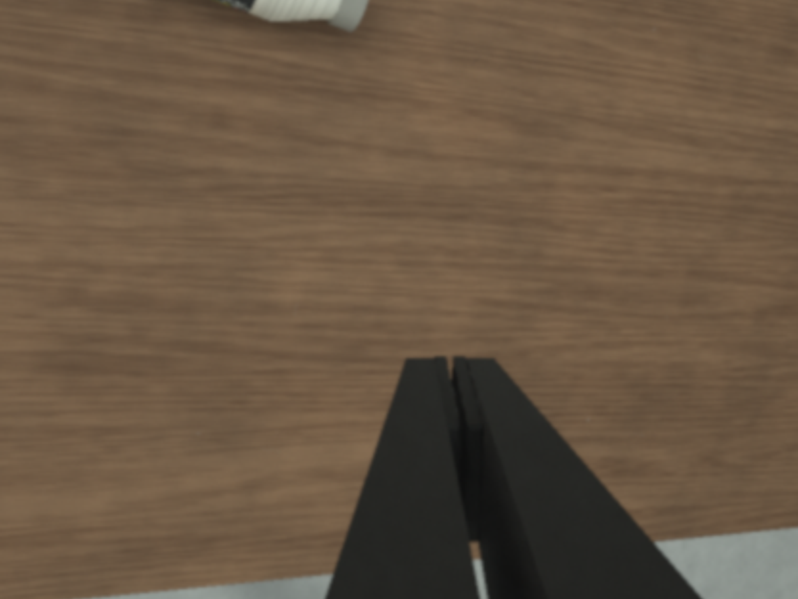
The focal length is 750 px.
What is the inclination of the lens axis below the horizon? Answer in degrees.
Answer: approximately 65°
